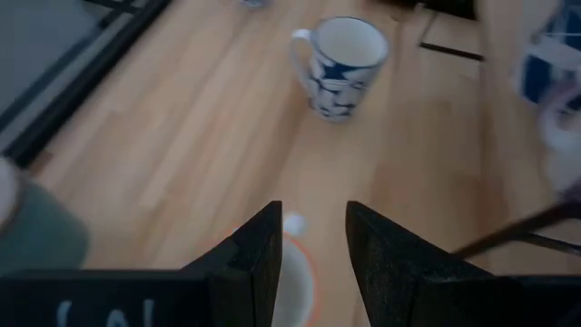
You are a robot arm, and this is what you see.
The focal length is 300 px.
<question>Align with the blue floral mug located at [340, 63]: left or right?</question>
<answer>right</answer>
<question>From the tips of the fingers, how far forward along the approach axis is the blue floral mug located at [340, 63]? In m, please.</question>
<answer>Roughly 0.23m.</answer>
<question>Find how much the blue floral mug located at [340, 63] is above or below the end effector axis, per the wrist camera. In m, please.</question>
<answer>Go 0.05m up.</answer>
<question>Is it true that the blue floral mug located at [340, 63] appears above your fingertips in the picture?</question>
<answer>Yes.</answer>
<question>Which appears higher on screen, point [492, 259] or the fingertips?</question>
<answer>In the image, the fingertips appear higher than point [492, 259].</answer>
